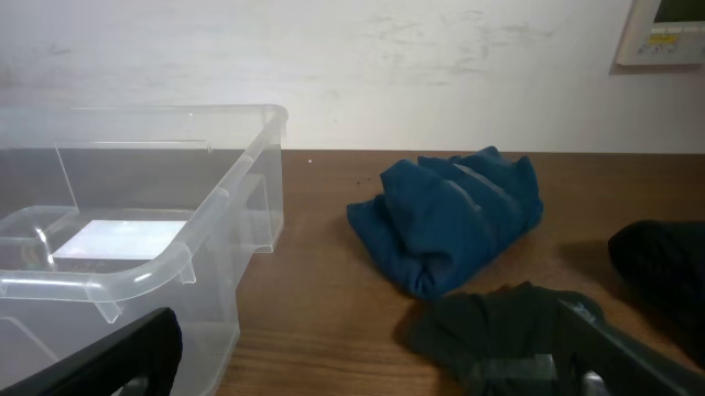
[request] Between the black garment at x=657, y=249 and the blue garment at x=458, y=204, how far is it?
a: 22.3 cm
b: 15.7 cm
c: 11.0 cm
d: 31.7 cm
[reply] b
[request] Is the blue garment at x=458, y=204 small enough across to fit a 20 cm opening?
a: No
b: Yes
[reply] b
